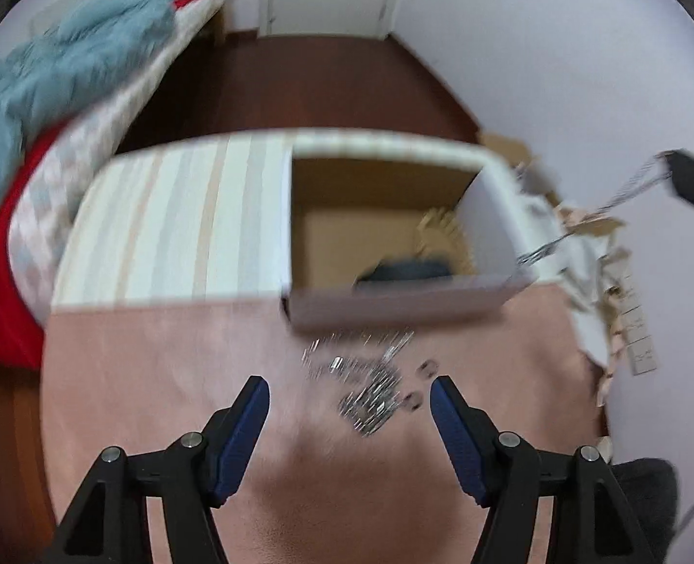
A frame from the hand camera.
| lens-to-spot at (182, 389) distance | 18.6cm. |
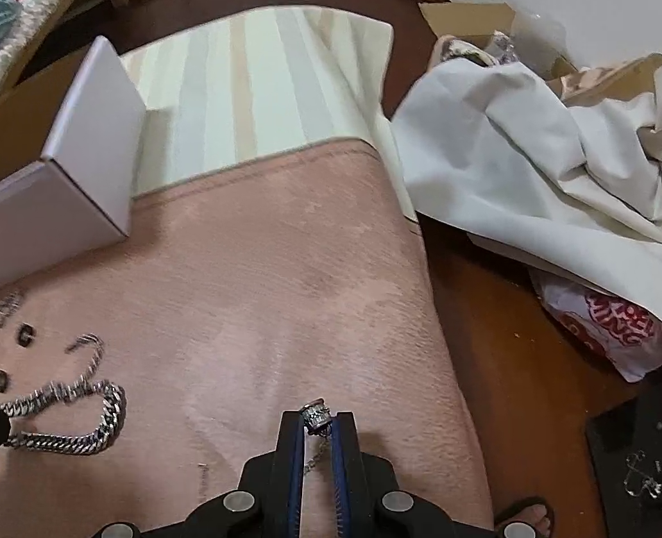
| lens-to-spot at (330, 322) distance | 16.1cm. |
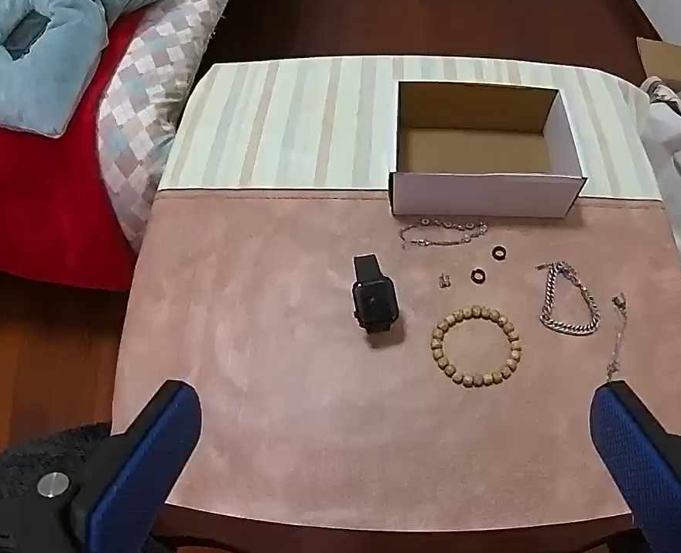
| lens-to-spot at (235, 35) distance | 129.3cm. |
